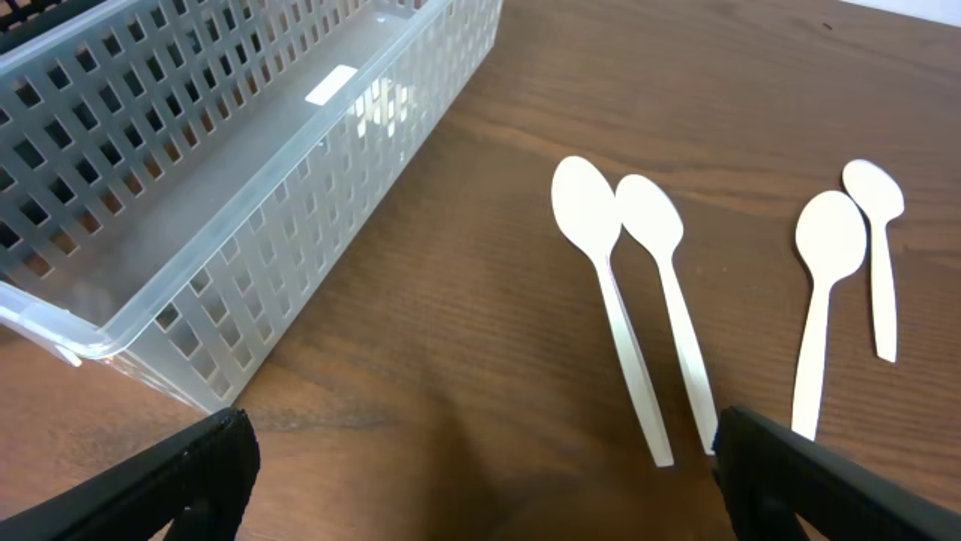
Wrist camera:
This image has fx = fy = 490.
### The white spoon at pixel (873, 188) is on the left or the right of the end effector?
Right!

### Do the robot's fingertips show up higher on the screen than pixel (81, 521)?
Yes

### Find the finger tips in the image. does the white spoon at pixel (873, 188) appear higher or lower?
Higher

